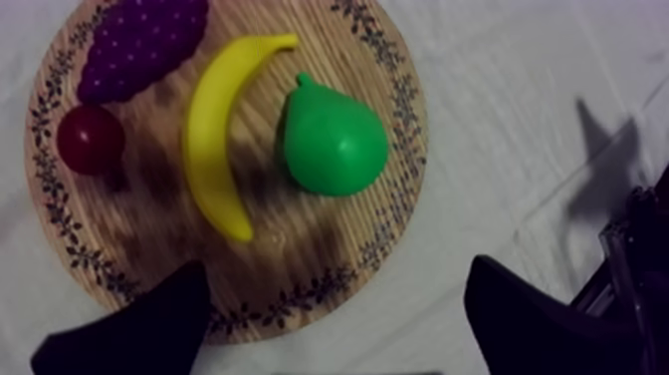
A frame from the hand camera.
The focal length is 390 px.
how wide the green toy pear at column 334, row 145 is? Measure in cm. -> 7.6 cm
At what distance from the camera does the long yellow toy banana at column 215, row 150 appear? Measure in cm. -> 24.4 cm
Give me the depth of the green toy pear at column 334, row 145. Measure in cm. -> 23.8 cm
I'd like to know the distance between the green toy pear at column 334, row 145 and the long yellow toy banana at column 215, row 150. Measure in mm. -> 78 mm
